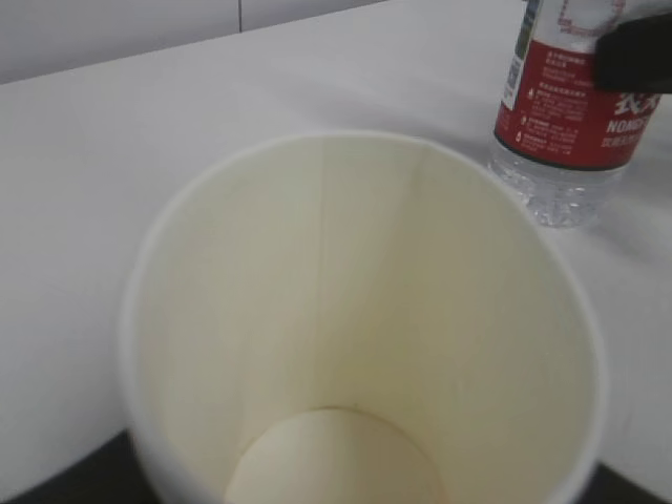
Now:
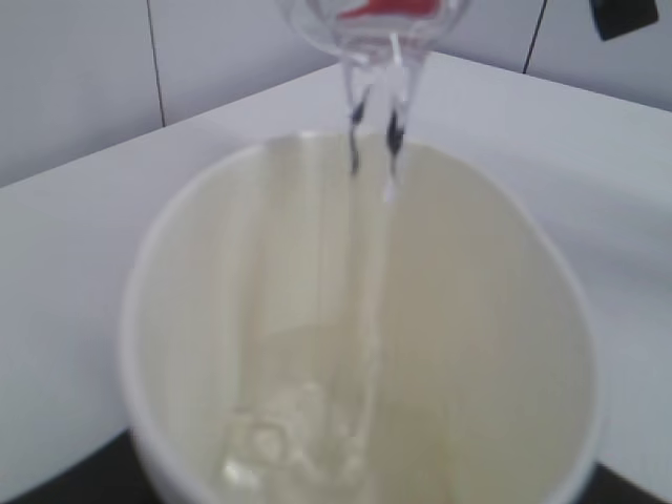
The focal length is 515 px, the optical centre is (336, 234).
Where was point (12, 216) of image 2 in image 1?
[113, 82]
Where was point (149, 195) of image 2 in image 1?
[227, 79]
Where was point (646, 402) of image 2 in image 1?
[665, 257]
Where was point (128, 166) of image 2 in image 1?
[209, 57]
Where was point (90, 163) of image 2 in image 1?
[177, 52]
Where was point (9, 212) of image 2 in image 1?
[111, 79]
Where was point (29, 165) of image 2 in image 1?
[126, 48]
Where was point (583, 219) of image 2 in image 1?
hidden
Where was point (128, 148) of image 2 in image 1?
[209, 45]
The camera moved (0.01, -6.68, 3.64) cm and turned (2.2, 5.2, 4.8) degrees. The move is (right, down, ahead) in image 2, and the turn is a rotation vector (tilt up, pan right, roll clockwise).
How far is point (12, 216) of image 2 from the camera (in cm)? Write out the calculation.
Match in image 1: (113, 82)
Lens distortion: small
Without the rotation = (113, 82) rotated by (-2.2, -5.2, -4.8) degrees = (46, 119)
Parallax in y = 119 - 216 = -97 px
Pixels from centre = 119 - 234 = -115 px
Depth = (focal length * move down - pixels from centre * move ahead) / parallax = (515 * (-6.68) - (-115) * 3.64) / (-97) = (-3440.2 - (-418.6)) / (-97) = -3021.6 / (-97) = 31.2 cm
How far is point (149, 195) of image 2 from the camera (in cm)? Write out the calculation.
Match in image 1: (227, 79)
Lens distortion: small
Without the rotation = (227, 79) rotated by (-2.2, -5.2, -4.8) degrees = (166, 108)
Parallax in y = 108 - 195 = -87 px
Pixels from centre = 108 - 234 = -126 px
Depth = (focal length * move down - pixels from centre * move ahead) / parallax = (515 * (-6.68) - (-126) * 3.64) / (-87) = (-3440.2 - (-458.64)) / (-87) = -2981.56 / (-87) = 34.3 cm
